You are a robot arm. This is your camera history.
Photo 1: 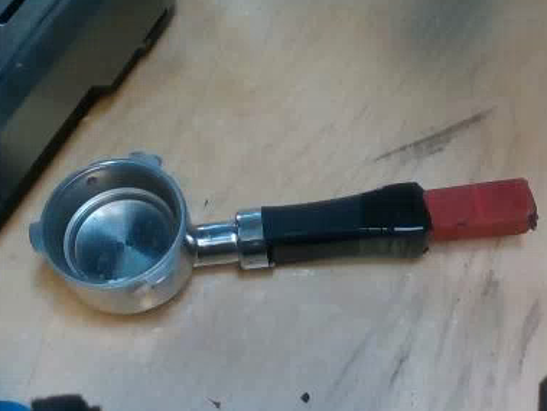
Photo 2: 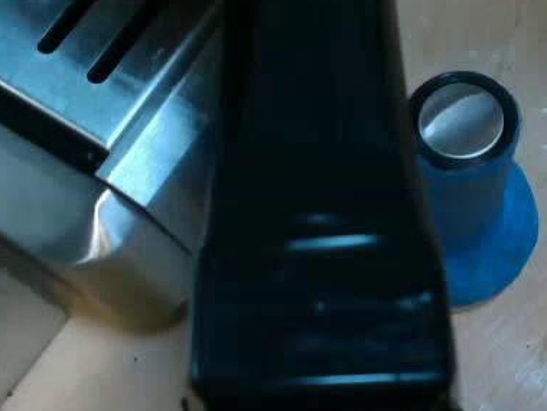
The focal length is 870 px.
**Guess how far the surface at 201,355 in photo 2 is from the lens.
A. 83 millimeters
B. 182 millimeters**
A. 83 millimeters

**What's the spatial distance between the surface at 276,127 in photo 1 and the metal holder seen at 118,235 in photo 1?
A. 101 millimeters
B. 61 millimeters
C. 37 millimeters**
A. 101 millimeters

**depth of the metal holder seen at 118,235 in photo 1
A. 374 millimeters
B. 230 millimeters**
A. 374 millimeters

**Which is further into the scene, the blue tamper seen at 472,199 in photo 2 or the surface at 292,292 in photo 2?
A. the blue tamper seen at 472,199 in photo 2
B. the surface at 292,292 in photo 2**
A. the blue tamper seen at 472,199 in photo 2

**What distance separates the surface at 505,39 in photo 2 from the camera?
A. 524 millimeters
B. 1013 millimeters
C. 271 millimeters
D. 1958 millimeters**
C. 271 millimeters

